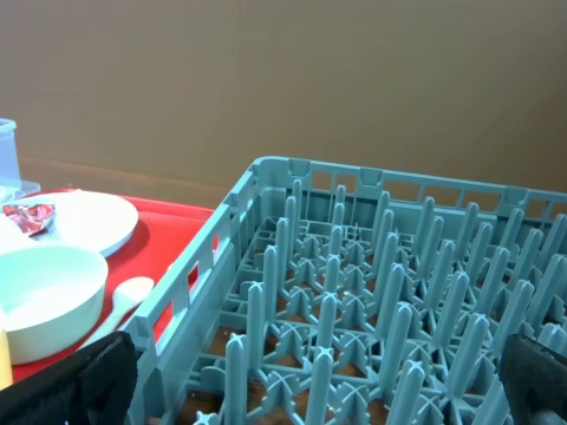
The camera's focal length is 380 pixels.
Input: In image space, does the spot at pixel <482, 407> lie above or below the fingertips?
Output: below
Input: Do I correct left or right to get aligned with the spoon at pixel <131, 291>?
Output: left
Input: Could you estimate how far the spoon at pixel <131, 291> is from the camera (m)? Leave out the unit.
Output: 0.375
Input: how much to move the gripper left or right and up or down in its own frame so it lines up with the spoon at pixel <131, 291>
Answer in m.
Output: left by 0.186, down by 0.156
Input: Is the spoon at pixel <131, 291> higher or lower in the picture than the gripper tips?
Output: higher
